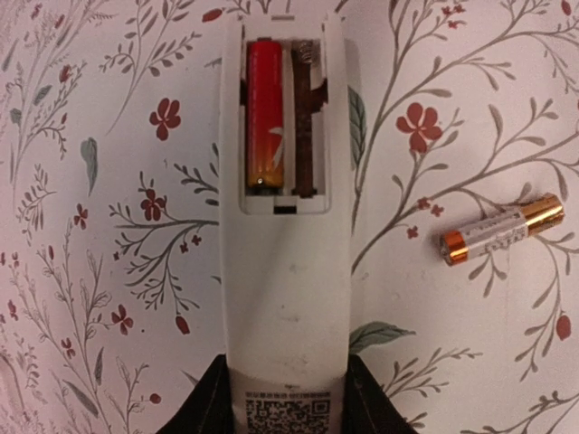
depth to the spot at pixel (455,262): 82 mm.
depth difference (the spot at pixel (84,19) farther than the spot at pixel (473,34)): 50 mm.
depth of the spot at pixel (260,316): 80 mm.
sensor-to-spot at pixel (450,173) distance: 88 mm.
